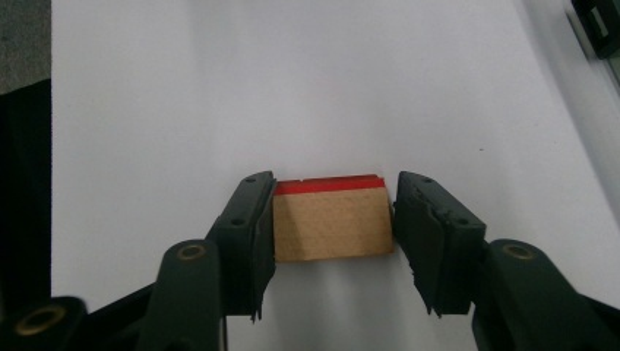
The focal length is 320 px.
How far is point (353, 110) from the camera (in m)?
0.119
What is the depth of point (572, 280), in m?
0.105
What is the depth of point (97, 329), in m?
0.057
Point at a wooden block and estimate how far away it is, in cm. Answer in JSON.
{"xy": [331, 220], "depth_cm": 9.4}
